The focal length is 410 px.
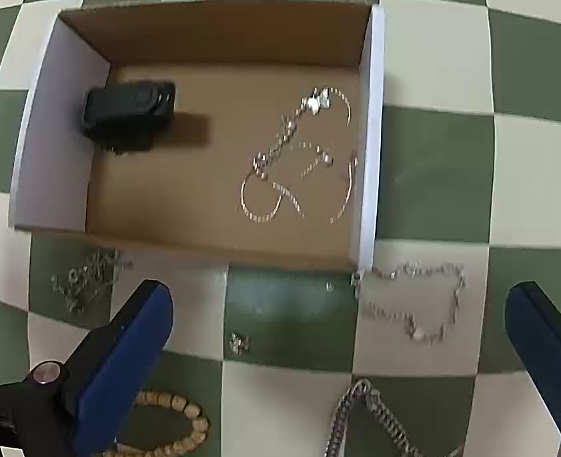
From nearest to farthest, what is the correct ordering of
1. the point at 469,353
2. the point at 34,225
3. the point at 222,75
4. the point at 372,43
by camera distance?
the point at 372,43 < the point at 34,225 < the point at 469,353 < the point at 222,75

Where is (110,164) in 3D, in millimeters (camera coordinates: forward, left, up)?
(248, 111, 38)

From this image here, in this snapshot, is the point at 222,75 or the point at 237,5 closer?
the point at 237,5

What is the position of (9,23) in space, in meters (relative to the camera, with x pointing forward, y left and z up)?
(0.269, 0.246, 0.162)

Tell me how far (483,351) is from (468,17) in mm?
215

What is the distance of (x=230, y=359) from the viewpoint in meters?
0.237

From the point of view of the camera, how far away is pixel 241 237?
237 mm

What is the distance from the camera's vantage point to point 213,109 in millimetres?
241

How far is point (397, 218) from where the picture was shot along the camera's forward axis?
22.7 centimetres

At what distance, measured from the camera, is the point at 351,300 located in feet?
0.752

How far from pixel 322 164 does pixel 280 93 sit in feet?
0.165

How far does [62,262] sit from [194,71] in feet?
0.507

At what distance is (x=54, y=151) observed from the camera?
20.8cm

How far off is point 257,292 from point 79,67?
17.2cm

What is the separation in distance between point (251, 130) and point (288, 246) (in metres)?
0.071

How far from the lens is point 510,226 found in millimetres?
219

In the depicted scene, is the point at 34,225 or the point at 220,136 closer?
the point at 34,225

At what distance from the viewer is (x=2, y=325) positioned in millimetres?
259

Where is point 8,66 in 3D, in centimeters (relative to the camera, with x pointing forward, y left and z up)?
(26.6, 23.1, 12.0)

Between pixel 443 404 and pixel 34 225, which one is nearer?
pixel 34 225

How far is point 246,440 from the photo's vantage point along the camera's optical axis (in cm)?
23.5

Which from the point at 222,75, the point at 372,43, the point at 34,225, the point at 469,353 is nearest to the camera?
the point at 372,43

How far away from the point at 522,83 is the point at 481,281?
0.130 metres
